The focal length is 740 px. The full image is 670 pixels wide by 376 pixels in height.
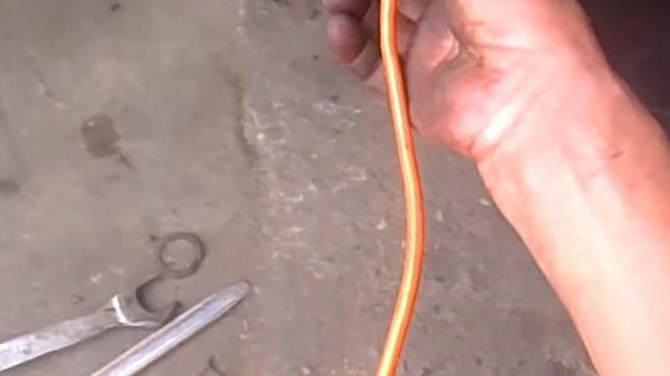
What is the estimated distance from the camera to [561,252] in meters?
0.285

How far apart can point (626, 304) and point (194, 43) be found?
0.459 meters

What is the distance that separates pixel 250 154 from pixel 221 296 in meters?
0.122

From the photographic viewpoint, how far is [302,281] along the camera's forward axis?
53.5 cm

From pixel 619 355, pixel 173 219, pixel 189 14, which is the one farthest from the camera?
pixel 189 14

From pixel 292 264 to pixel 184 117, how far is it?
160 mm

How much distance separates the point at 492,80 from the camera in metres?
0.291

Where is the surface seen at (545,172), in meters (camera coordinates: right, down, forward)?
(0.077, -0.005, 0.286)

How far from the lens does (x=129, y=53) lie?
2.046 feet

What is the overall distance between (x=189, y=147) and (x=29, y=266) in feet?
0.515

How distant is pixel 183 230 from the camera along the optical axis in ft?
1.857

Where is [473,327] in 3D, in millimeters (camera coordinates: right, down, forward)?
(99, 102, 544)

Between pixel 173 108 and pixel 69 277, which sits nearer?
pixel 69 277

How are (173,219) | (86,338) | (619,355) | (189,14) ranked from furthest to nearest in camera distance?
(189,14), (173,219), (86,338), (619,355)

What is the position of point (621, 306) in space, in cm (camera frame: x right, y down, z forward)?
(10.1, 4.3, 27.2)

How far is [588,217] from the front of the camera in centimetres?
27.8

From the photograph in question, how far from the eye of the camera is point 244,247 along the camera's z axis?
56.6cm

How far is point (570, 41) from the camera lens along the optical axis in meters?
0.286

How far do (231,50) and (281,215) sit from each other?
0.159 meters

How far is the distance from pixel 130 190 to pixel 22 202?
0.083 metres

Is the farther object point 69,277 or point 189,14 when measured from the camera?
point 189,14

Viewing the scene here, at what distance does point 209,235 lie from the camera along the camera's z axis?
0.567 m

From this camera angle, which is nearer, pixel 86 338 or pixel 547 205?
pixel 547 205
